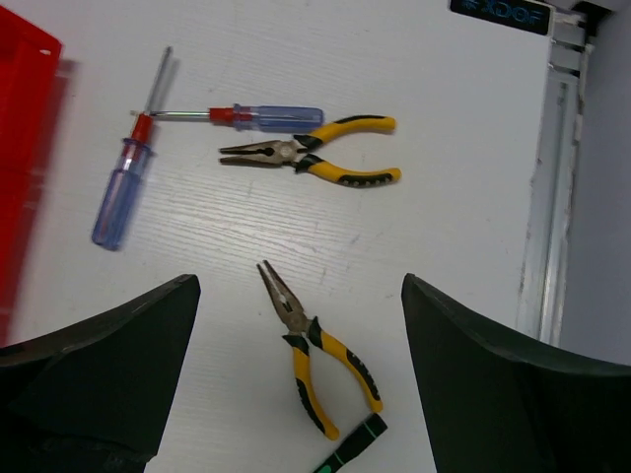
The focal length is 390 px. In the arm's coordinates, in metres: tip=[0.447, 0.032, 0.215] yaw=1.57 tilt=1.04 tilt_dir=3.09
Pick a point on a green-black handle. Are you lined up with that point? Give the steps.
Green-black handle: at (350, 453)
Where the gripper would land, going straight down: (292, 294)
Offset right in the picture: about 0.051 m
Offset up in the picture: about -0.134 m
Picture right, in the arm's axes = (cos(yaw), sin(yaw)) = (cos(1.57), sin(1.57)) = (0.001, 1.000)
Picture up, in the arm's axes = (-sin(yaw), cos(yaw)) = (-1.000, 0.001)
Move = offset right * picture right + offset up * picture up = 0.051 * (0.001, 1.000) + (-0.134) * (-1.000, 0.001) = (0.134, 0.051) m
Goal = tip + move = (0.447, 0.032) + (0.134, 0.051) = (0.581, 0.083) m
Distance to move = sqrt(0.134^2 + 0.051^2) = 0.143 m
Lined up (within 0.02 m)? 0.143 >= 0.02, so no
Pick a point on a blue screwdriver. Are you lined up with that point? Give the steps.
Blue screwdriver: at (123, 192)
Where the gripper would land, going straight down: (292, 294)
Offset right in the picture: about -0.146 m
Offset up in the picture: about 0.086 m
Picture right, in the arm's axes = (cos(yaw), sin(yaw)) = (cos(1.57), sin(1.57)) = (0.001, 1.000)
Picture up, in the arm's axes = (-sin(yaw), cos(yaw)) = (-1.000, 0.001)
Move = offset right * picture right + offset up * picture up = -0.146 * (0.001, 1.000) + 0.086 * (-1.000, 0.001) = (-0.086, -0.146) m
Goal = tip + move = (0.447, 0.032) + (-0.086, -0.146) = (0.361, -0.114) m
Distance to move = sqrt((-0.086)^2 + (-0.146)^2) = 0.169 m
Lined up (within 0.02 m)? 0.169 >= 0.02, so no
